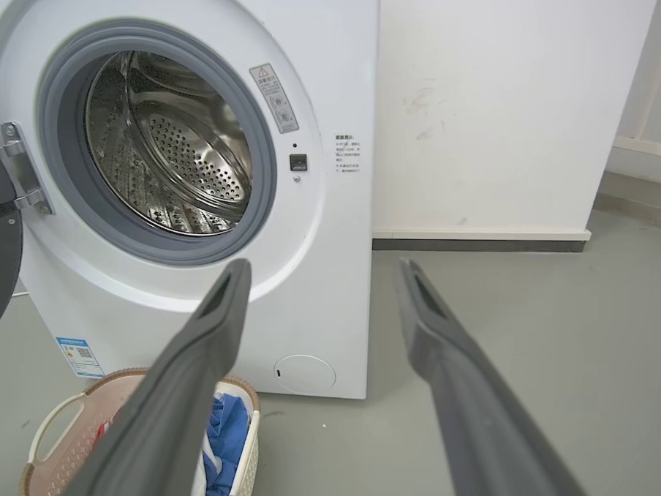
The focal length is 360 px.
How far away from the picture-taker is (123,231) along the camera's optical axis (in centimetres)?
57.1

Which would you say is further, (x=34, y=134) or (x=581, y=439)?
(x=581, y=439)

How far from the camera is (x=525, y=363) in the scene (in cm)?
78.6

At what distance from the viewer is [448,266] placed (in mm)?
1111

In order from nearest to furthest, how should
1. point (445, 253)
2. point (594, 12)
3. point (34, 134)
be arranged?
point (34, 134) → point (594, 12) → point (445, 253)

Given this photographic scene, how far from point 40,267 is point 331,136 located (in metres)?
0.544

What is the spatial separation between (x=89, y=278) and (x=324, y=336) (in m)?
0.409

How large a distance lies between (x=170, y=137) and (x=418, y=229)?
0.754 meters

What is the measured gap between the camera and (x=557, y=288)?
3.274ft

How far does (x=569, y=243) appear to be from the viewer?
113.2cm

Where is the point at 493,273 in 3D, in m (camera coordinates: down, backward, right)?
(0.073, -1.069, 0.474)

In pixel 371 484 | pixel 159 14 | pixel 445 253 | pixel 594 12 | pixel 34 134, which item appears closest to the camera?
pixel 159 14

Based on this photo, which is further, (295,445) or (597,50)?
(597,50)

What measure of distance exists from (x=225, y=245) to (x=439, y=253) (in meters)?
0.804

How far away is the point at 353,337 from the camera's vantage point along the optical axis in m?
0.601

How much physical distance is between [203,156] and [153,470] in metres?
0.900

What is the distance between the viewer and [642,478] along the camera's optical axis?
57.1 cm

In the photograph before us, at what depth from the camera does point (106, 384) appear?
58.2 cm

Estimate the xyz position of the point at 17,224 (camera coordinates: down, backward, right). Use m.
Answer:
(-0.035, -0.502, -0.462)

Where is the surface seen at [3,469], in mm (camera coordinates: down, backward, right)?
(401, -596, -591)

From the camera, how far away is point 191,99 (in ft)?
2.602

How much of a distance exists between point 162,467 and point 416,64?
3.376ft

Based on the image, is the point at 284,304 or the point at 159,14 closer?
the point at 159,14
